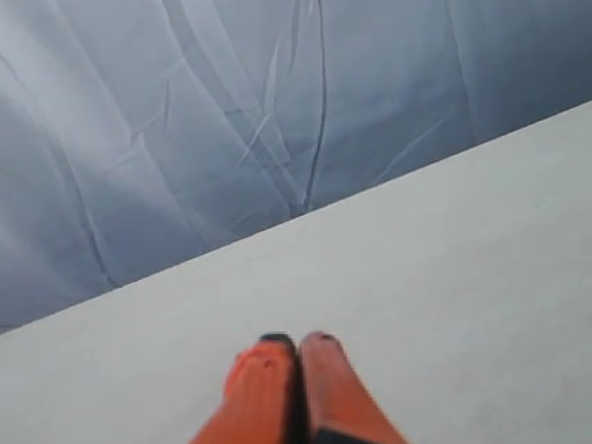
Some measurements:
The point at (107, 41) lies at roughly 734mm from the camera.
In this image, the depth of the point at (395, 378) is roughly 531mm.
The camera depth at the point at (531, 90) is 888mm.
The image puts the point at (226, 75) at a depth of 792mm.
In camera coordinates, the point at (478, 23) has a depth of 824mm.
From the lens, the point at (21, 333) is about 721mm away.
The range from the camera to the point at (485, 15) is 820mm.
